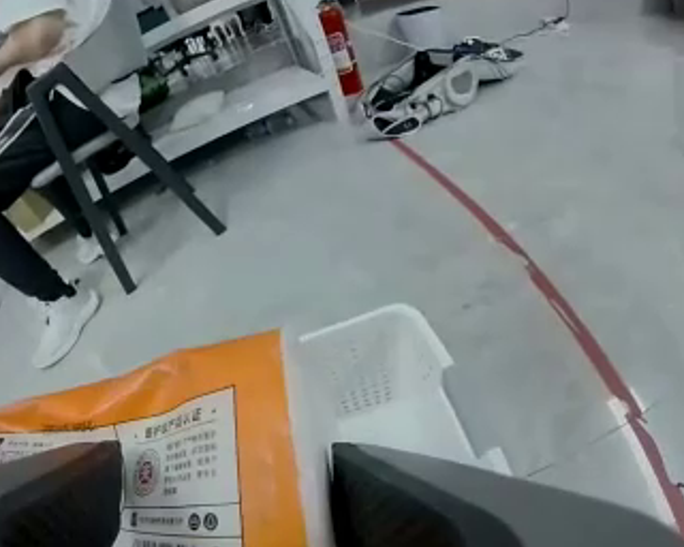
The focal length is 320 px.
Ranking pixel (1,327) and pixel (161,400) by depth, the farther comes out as pixel (1,327).
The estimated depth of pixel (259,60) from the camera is 1.56m.
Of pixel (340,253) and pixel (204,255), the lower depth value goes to pixel (340,253).
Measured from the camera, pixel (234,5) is 0.90m away.
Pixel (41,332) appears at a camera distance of 0.78m.
